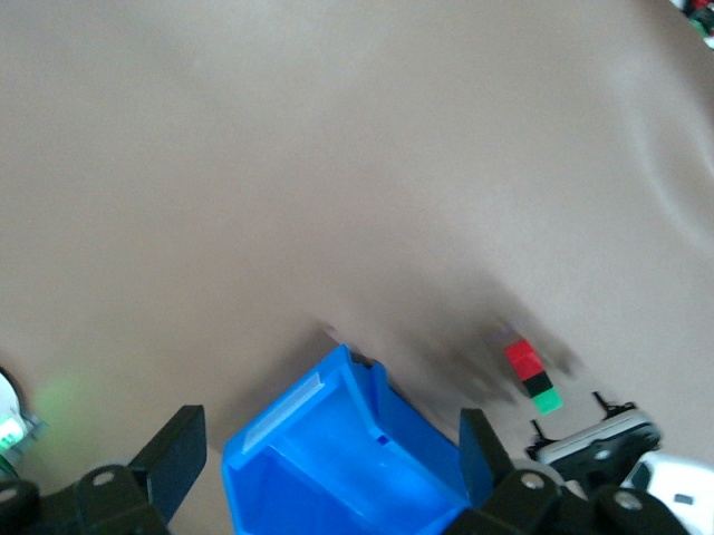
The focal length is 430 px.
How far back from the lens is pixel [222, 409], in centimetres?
65.3
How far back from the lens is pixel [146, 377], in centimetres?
63.8
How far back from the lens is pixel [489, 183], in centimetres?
52.5
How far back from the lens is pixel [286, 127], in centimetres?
51.4
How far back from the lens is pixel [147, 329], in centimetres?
61.1
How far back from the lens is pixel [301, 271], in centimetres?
57.5
